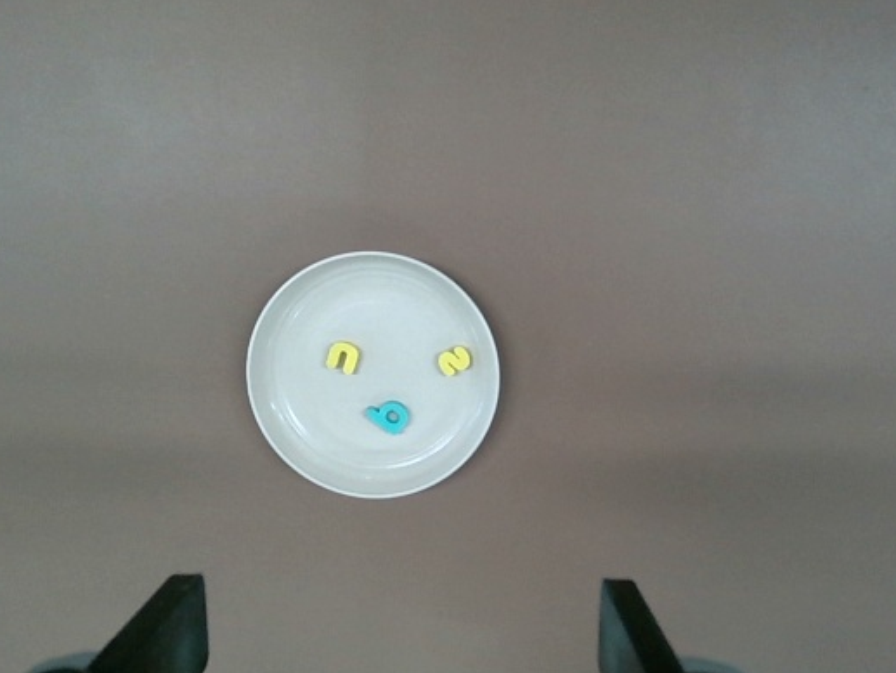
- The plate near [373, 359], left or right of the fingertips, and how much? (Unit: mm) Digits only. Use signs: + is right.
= -50
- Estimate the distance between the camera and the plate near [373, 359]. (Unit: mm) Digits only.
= 545
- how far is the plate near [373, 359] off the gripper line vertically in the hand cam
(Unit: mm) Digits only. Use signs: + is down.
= -7
